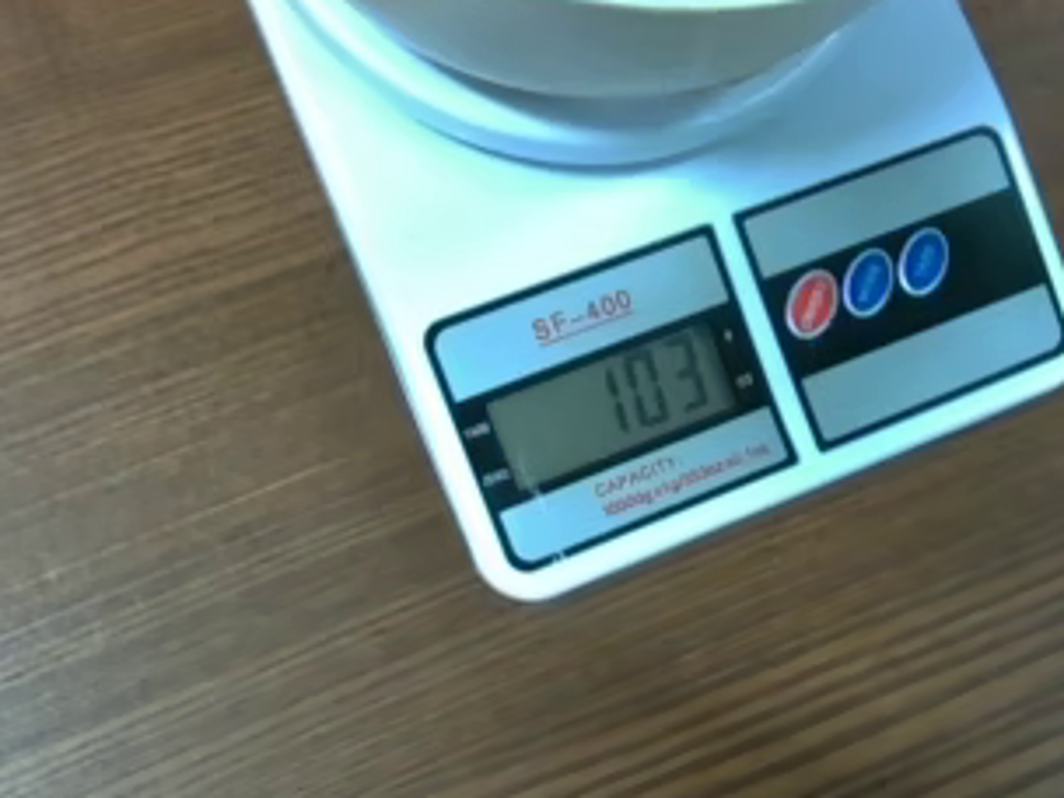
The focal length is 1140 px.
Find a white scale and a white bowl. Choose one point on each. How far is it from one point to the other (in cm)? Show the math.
White scale: pixel (715, 288), depth ~ 24.6 cm
White bowl: pixel (544, 36), depth ~ 17.6 cm
Difference across the image ~ 4.4 cm
Depth difference = 24.6 - 17.6 = 7.0 cm
Total distance = sqrt(difference across the image**2 + depth difference**2) = sqrt(4.4**2 + 7.0**2) = 8.3 cm
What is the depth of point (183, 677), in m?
0.242
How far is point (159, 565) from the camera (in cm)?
24.4
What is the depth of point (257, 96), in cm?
25.8
